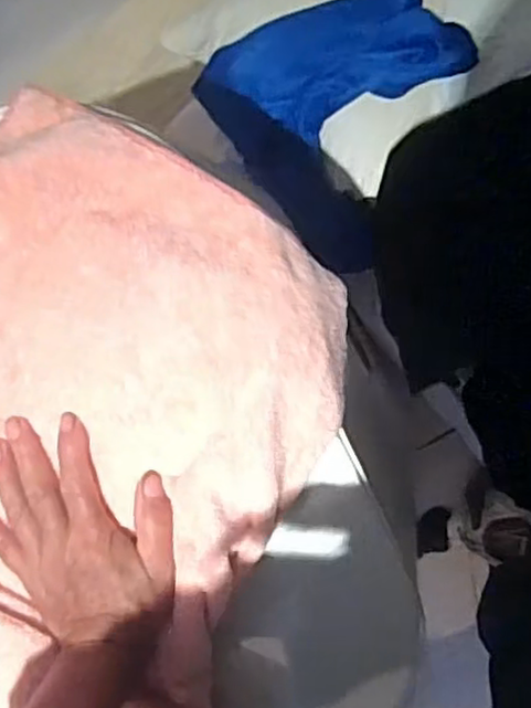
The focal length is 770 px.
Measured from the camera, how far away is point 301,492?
517 millimetres

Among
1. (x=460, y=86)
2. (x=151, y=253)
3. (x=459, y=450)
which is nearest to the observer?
(x=151, y=253)

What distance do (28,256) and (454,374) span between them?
13.17 inches

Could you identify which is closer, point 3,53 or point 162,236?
point 162,236

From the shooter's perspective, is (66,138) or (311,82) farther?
(311,82)

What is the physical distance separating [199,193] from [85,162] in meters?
0.07

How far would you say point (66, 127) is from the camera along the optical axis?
0.51 meters

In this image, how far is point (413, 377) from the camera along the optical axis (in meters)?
0.62

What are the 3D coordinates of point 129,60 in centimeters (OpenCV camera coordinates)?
(-17.0, -37.3, 103.1)

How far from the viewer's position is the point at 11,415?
21.09 inches

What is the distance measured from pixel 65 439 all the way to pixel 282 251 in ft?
0.63

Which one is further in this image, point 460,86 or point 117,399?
point 460,86

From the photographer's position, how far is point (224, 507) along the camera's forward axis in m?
0.50

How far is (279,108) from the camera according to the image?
78.3cm

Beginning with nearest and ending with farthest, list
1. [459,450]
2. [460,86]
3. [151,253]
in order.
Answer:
1. [151,253]
2. [460,86]
3. [459,450]

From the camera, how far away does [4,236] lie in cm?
51.5

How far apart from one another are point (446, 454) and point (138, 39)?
0.68 meters

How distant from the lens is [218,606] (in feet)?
1.67

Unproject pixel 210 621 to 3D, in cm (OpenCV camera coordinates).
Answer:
(-3.6, 18.2, 51.1)

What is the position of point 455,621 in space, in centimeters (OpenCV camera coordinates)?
(25.5, 36.0, 98.6)

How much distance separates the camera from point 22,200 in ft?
1.67

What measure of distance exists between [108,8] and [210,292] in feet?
2.43

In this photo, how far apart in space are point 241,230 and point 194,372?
97 millimetres
